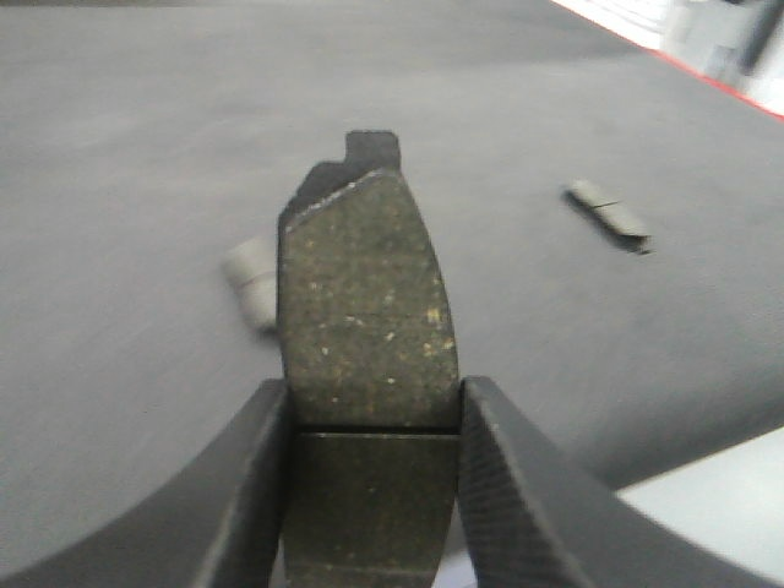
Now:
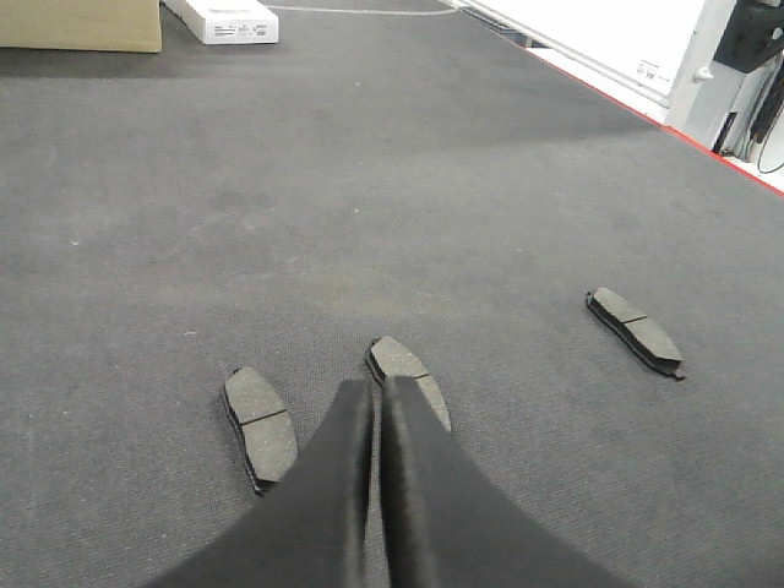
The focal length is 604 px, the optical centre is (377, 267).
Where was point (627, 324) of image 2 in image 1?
[599, 208]
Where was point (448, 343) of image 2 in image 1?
[433, 224]
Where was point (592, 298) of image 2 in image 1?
[569, 189]
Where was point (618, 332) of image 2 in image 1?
[591, 216]
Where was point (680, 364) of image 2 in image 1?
[644, 239]
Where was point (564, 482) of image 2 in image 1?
[532, 326]
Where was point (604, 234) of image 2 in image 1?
[584, 139]
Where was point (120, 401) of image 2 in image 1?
[139, 262]
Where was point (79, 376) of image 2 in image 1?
[101, 244]
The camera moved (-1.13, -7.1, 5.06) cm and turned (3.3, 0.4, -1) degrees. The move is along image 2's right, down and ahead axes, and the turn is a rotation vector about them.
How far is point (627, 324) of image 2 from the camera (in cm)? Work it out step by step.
Match in image 1: (599, 208)
Lens distortion: small
Without the rotation = (599, 208) rotated by (-3.3, -0.4, 1) degrees = (594, 247)
Shift in y = 247 - 324 = -77 px
Pixels from centre = 247 - 267 = -20 px
Depth = (focal length * move down - pixels from centre * move ahead) / shift = (604 * (-7.1) - (-20) * 5.06) / (-77) = (-4288.4 - (-101.2)) / (-77) = -4187.2 / (-77) = 54.4 cm
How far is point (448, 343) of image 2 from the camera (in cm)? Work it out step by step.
Match in image 1: (433, 224)
Lens distortion: small
Without the rotation = (433, 224) rotated by (-3.3, -0.4, 1) degrees = (429, 260)
Shift in y = 260 - 343 = -83 px
Pixels from centre = 260 - 267 = -7 px
Depth = (focal length * move down - pixels from centre * move ahead) / shift = (604 * (-7.1) - (-7) * 5.06) / (-83) = (-4288.4 - (-35.42)) / (-83) = -4252.98 / (-83) = 51.2 cm
